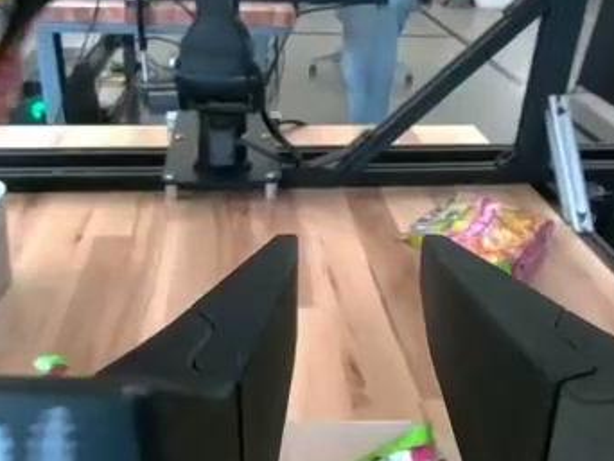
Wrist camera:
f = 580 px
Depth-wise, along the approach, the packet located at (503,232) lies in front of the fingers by 38 cm.
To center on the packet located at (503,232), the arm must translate right.
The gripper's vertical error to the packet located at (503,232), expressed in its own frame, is 18 cm down.
